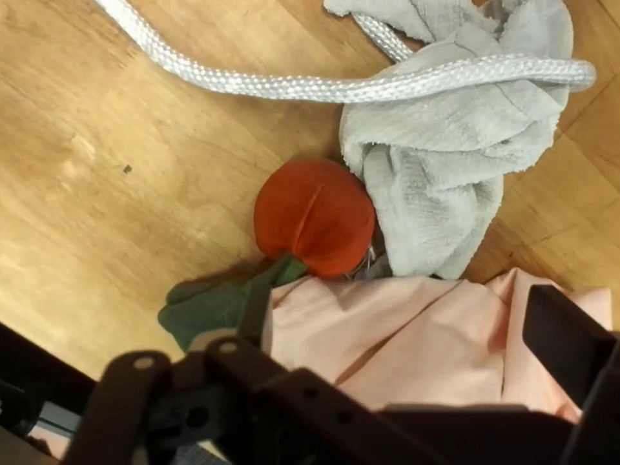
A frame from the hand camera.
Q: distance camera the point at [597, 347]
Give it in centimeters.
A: Roughly 12.4 cm.
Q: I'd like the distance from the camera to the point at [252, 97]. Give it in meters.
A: It's roughly 0.324 m from the lens.
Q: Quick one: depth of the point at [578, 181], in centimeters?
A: Depth: 36.7 cm.
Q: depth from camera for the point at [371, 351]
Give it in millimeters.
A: Depth: 360 mm.
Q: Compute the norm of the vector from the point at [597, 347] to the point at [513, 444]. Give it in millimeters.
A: 54 mm
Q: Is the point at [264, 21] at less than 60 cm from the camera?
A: yes
